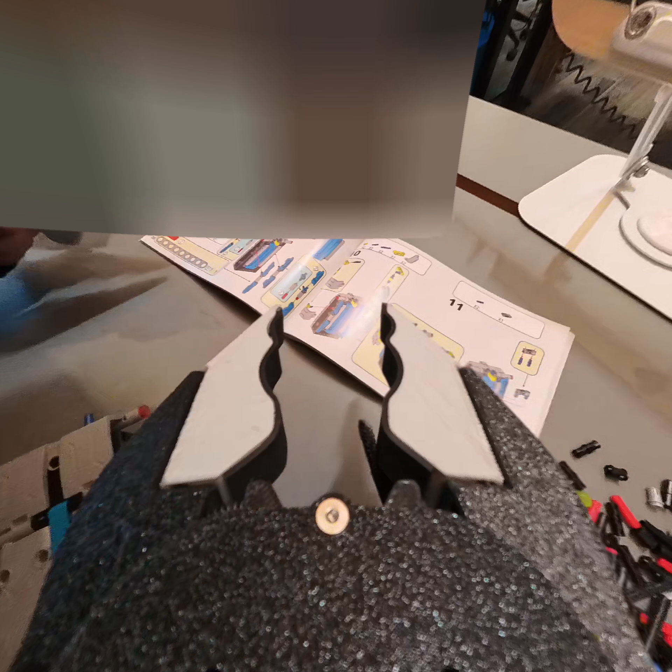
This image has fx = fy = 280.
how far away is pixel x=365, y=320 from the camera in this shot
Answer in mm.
211 mm
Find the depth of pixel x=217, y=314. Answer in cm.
23 cm
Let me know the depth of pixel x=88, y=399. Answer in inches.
8 in
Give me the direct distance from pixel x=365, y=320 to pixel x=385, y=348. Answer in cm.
11 cm
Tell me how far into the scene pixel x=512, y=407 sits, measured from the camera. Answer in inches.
7 in
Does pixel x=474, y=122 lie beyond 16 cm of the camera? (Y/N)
Y
